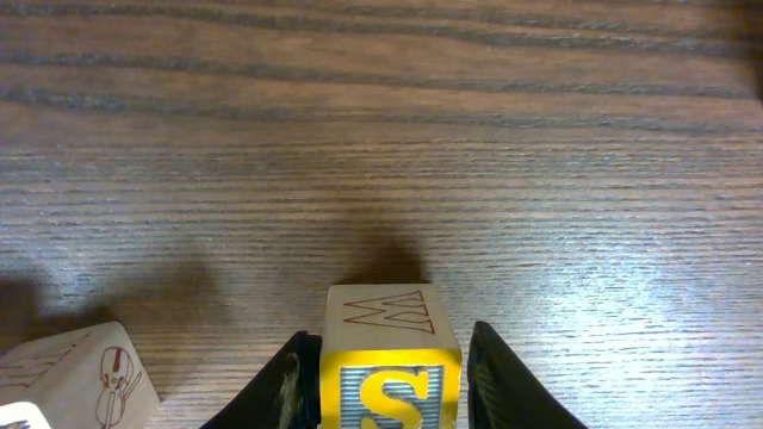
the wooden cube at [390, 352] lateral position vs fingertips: 0.1 inches right
